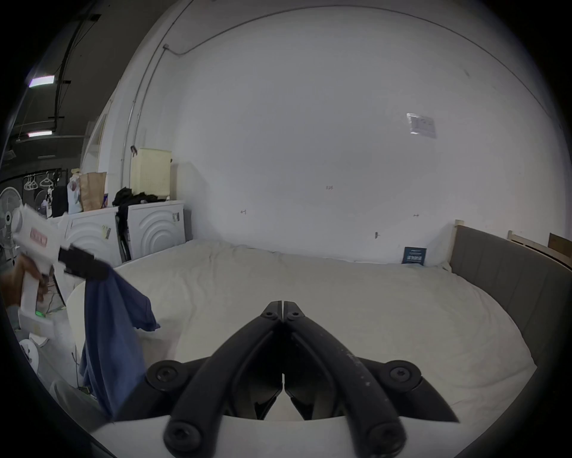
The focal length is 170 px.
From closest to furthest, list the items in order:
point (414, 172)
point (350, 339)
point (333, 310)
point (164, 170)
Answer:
point (350, 339)
point (333, 310)
point (414, 172)
point (164, 170)

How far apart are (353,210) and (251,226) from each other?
0.756 meters

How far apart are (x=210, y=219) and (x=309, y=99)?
4.200 feet

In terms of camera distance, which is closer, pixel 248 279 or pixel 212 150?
pixel 248 279

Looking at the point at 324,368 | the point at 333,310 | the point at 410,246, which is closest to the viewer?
the point at 324,368

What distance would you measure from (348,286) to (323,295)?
0.151 m

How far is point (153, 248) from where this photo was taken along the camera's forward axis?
3.478 feet

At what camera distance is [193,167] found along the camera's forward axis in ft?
4.610

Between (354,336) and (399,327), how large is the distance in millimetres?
162

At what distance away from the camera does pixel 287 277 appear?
30.80 inches

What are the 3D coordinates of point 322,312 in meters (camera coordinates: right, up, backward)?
(0.124, -0.281, -0.525)

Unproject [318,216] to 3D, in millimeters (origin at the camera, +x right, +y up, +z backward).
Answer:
(213, 91, -1119)

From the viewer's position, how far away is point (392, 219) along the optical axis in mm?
964

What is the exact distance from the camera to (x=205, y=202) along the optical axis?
1.415 meters

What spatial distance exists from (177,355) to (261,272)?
1.869 ft

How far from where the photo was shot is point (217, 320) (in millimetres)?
451

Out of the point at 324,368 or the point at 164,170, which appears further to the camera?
the point at 164,170

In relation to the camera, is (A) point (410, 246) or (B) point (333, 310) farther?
(A) point (410, 246)

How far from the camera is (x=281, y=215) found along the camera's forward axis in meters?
1.200

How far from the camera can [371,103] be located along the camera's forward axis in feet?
2.814

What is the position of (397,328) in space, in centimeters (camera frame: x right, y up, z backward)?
(35.4, -31.4, -40.0)

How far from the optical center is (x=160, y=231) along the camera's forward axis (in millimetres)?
1121

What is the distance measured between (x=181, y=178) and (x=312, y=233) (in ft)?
4.644
